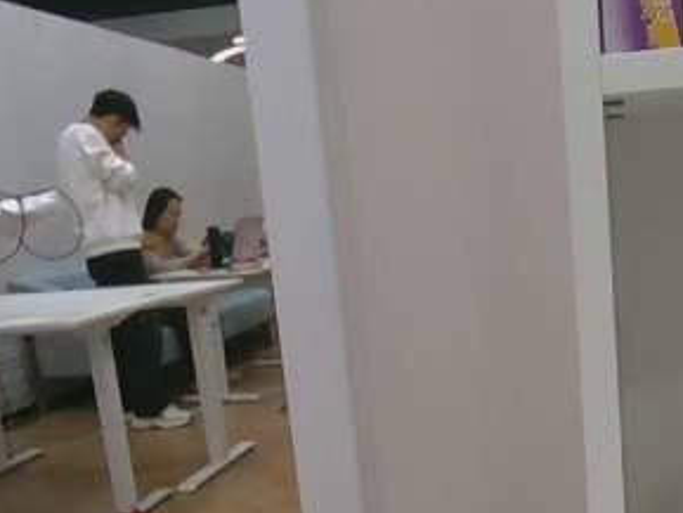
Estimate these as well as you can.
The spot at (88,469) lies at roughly 389.3cm from the camera.
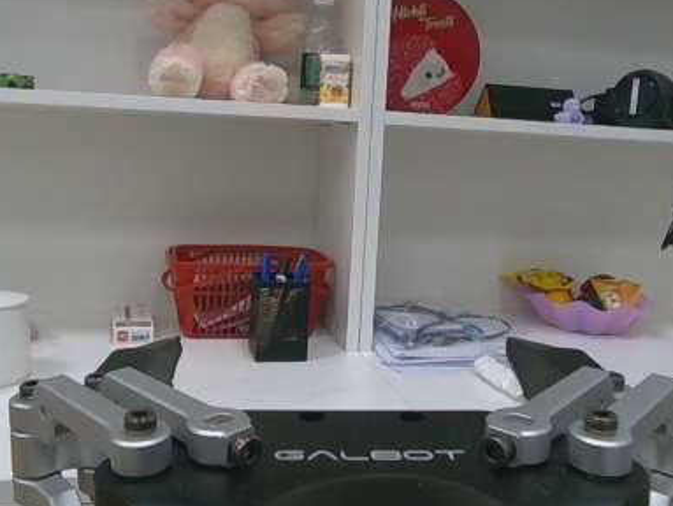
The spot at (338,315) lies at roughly 104.5cm from the camera.
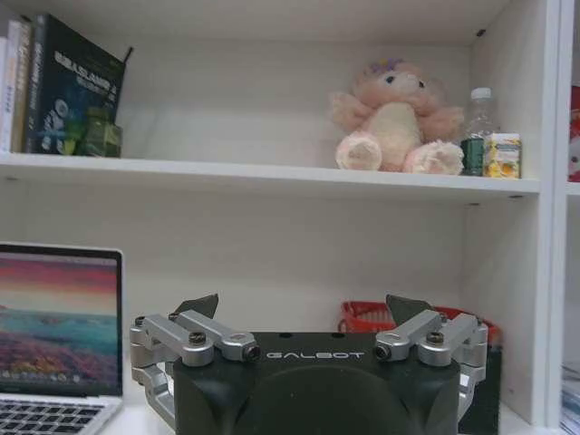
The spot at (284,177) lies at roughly 51.9cm from the camera.
